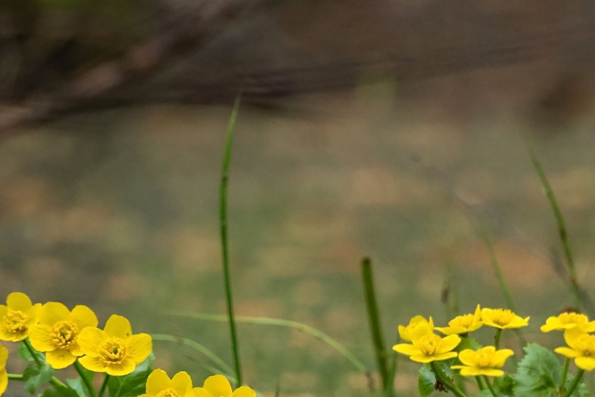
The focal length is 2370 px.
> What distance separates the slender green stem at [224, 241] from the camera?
I'd say 4.1ft.
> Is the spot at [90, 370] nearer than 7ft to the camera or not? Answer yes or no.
Yes
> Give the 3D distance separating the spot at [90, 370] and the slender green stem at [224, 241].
approx 0.3ft
